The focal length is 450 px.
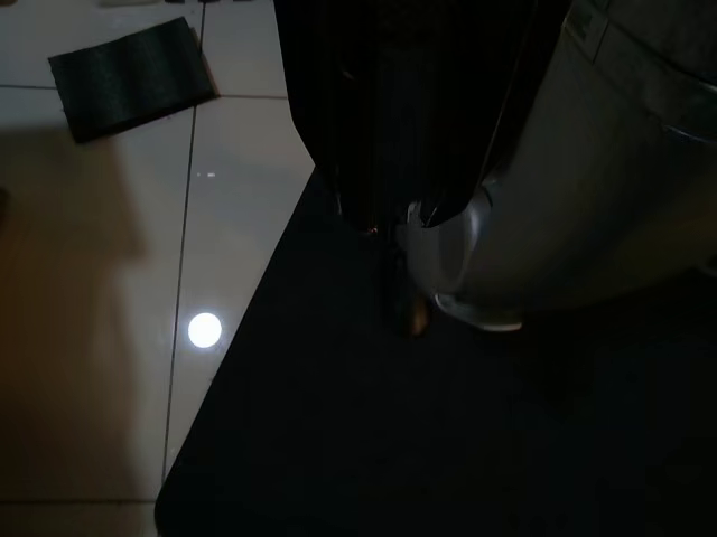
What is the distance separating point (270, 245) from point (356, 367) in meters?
0.215

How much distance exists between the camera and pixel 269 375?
0.611 metres

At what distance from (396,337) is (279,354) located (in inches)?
6.43

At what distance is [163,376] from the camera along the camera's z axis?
0.596m

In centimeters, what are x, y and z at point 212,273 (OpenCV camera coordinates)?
(-20.9, -0.4, 63.6)

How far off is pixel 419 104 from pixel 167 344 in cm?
60.9

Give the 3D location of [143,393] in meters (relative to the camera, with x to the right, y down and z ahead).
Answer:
(-0.288, 0.157, 0.592)

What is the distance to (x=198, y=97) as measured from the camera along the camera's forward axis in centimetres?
68.7

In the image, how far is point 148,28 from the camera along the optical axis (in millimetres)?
717

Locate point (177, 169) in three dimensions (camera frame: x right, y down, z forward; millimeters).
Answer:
(-274, -162, 670)

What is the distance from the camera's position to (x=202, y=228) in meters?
0.651

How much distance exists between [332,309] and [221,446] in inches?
9.29

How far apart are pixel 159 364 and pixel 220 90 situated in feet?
1.427

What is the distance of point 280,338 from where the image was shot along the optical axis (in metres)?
0.623

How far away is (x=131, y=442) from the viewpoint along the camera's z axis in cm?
58.1

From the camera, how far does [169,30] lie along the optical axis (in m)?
0.708

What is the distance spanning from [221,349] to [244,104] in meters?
0.387

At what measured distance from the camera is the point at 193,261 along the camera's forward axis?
2.096 feet
